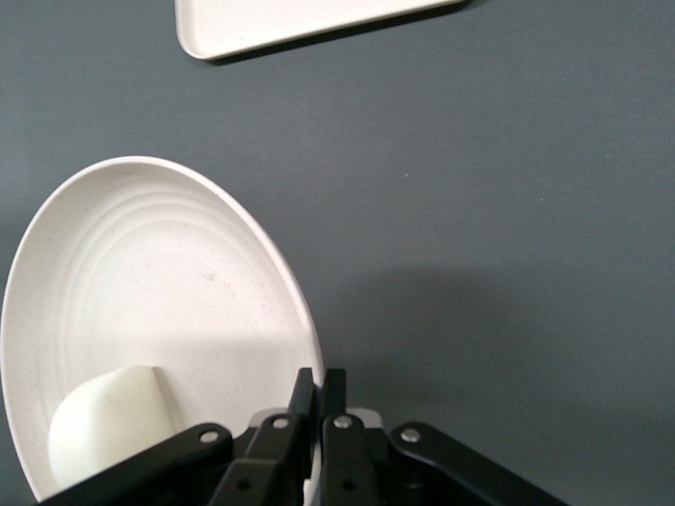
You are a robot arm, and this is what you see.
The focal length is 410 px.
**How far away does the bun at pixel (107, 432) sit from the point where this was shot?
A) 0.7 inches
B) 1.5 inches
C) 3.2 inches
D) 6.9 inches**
D) 6.9 inches

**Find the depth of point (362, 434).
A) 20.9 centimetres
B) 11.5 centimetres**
B) 11.5 centimetres

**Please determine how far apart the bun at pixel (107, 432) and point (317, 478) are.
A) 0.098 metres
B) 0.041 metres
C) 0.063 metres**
A) 0.098 metres

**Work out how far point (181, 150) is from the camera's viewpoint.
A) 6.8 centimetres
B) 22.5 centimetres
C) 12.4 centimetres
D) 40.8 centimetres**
D) 40.8 centimetres

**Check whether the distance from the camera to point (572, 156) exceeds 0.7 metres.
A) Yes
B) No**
B) No

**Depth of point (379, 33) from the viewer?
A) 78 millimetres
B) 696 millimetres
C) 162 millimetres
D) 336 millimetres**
D) 336 millimetres

